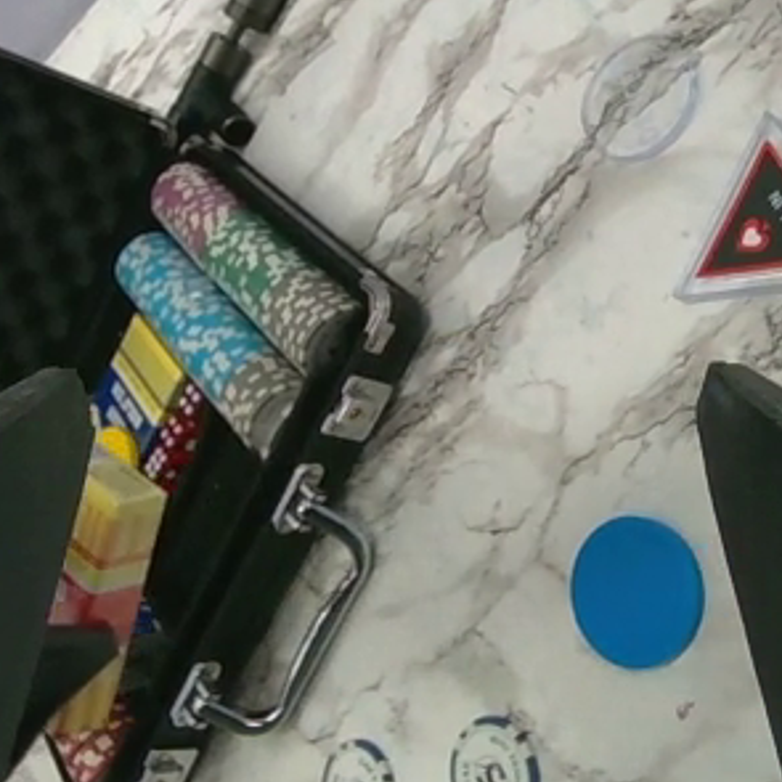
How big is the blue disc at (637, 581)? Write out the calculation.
Real size ~ 4.9 cm
Edge pixels: (637, 518), (637, 669)
Apparent size = 669 - 518 = 151 px
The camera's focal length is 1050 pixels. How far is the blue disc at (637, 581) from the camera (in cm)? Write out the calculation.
Distance = focal length * real size / apparent size = 1050 * 4.9 / 151 = 34.1 cm
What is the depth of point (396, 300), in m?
0.44
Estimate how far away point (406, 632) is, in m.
0.42
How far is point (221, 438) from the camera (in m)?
0.52
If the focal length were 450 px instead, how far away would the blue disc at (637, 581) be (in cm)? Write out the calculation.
Distance = focal length * real size / apparent size = 450 * 4.9 / 151 = 14.6 cm
